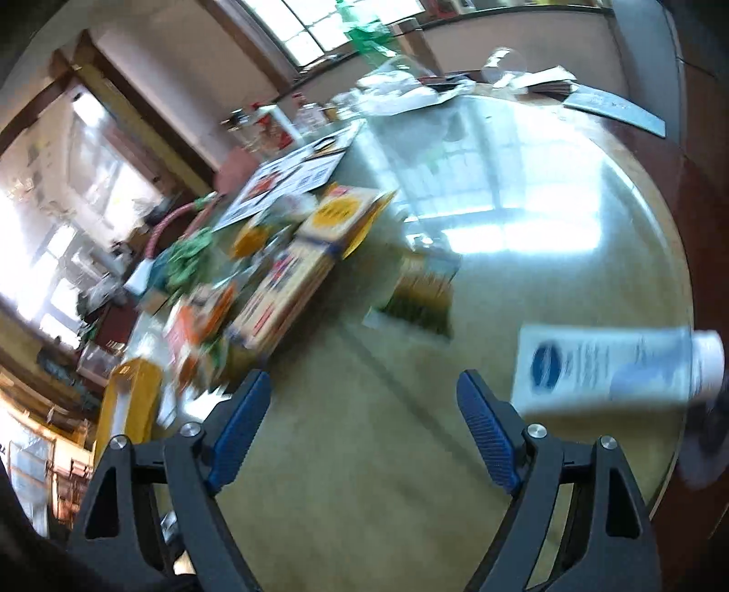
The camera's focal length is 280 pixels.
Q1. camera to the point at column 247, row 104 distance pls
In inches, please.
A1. That's 51.3 inches.

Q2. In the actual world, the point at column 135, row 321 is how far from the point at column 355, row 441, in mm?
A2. roughly 1489 millimeters

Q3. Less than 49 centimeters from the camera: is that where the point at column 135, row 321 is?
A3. no

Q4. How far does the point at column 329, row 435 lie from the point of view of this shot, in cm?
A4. It's 19.4 centimeters away.

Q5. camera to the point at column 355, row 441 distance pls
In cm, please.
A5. Looks like 18.2 centimeters.

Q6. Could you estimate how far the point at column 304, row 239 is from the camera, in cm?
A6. About 26.6 centimeters.

